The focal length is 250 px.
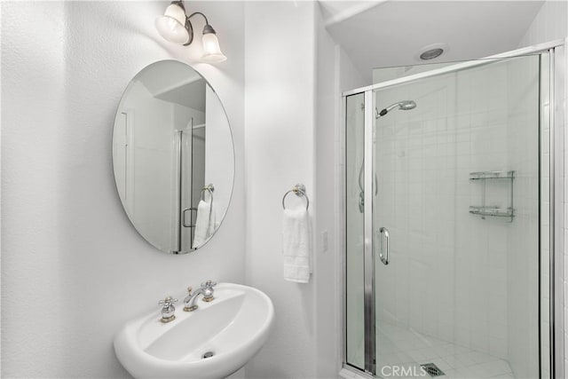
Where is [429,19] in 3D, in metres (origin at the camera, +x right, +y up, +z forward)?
(0.85, 0.99, 1.46)

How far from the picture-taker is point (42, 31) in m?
0.75

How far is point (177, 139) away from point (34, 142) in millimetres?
495

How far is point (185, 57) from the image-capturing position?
1209 mm

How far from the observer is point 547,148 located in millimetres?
1100

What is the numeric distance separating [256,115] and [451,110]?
1056 mm

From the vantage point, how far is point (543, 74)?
1.11 meters

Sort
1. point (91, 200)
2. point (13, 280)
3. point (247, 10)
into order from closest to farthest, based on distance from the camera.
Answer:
point (13, 280) < point (91, 200) < point (247, 10)

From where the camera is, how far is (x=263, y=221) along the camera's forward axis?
1503 mm

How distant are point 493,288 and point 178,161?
1656 mm

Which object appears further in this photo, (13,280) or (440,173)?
(440,173)

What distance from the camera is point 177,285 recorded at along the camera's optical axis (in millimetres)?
1152

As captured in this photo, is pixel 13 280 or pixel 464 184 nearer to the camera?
pixel 13 280

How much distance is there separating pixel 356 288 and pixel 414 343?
412 millimetres

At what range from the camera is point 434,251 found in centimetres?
139

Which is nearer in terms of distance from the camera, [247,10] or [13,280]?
[13,280]

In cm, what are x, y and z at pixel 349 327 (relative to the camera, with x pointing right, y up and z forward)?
(42, -89, 162)

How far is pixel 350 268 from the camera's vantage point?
5.35 ft

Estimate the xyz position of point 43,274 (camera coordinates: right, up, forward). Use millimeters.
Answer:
(-709, -251, 740)

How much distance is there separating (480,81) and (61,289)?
1.92 metres

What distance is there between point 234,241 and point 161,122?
2.46 feet

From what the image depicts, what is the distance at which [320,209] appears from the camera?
1.42 m

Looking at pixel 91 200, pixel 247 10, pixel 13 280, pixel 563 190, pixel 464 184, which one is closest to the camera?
pixel 13 280
